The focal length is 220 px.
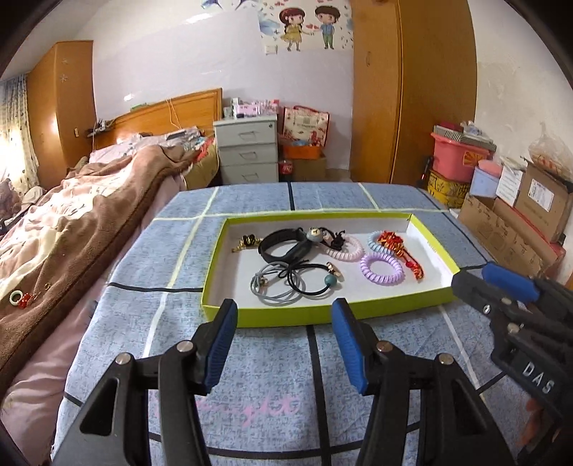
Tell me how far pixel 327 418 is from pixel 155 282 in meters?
0.238

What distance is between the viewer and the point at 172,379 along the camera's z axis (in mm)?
56

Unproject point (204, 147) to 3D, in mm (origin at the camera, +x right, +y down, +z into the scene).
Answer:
(-510, -636, 1257)

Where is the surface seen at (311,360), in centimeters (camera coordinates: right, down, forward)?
(2.4, 9.6, 16.7)

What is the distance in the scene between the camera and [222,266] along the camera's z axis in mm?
252

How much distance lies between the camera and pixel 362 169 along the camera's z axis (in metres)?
1.463

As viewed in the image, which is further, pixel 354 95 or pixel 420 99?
pixel 354 95

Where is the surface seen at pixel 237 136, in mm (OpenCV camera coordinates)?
(-282, -677, 1220)

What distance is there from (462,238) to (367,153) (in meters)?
1.211

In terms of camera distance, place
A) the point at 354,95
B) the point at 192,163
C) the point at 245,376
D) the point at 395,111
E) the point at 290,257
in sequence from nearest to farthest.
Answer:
1. the point at 245,376
2. the point at 290,257
3. the point at 395,111
4. the point at 192,163
5. the point at 354,95

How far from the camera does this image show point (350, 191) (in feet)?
1.382

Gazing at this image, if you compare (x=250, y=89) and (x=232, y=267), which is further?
(x=250, y=89)

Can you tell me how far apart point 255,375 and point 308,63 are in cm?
192.3

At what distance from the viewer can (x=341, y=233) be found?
0.291 m

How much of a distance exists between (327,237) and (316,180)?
150.4 centimetres

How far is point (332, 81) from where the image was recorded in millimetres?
1366

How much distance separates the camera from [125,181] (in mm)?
766

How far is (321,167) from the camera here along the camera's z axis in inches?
63.66

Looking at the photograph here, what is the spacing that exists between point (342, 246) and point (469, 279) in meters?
0.188

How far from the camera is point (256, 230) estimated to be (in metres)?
0.300

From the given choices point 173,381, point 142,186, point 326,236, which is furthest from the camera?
point 142,186

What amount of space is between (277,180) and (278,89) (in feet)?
2.596

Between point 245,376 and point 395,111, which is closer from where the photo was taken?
point 245,376
